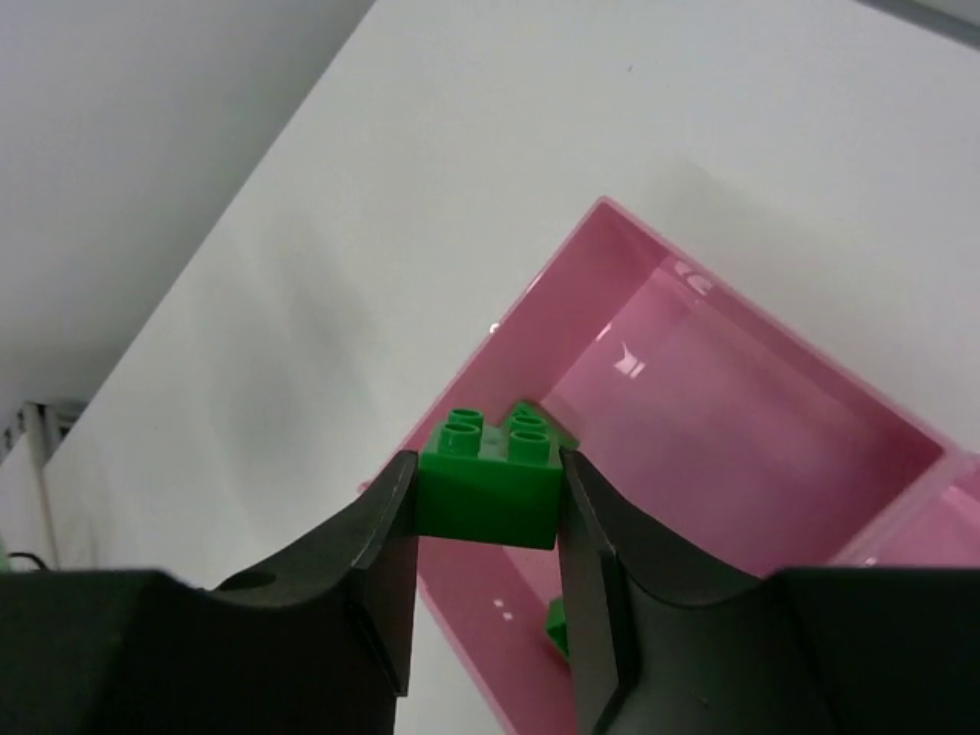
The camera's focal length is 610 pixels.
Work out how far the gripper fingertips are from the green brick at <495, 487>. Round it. approx. 1 inch
